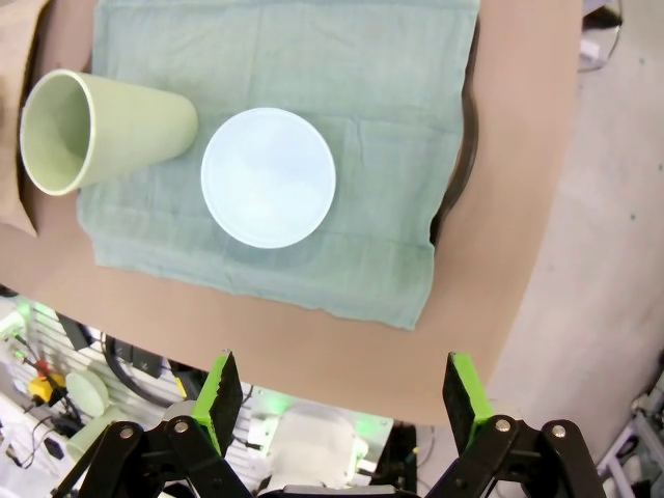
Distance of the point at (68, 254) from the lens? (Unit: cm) 48.7 centimeters
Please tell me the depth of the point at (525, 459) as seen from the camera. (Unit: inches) 3.4 inches
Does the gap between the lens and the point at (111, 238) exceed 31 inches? no
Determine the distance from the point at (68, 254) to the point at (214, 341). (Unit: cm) 27.5 centimeters
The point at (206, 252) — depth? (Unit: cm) 40.1 centimeters
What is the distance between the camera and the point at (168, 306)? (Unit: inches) 18.0 inches
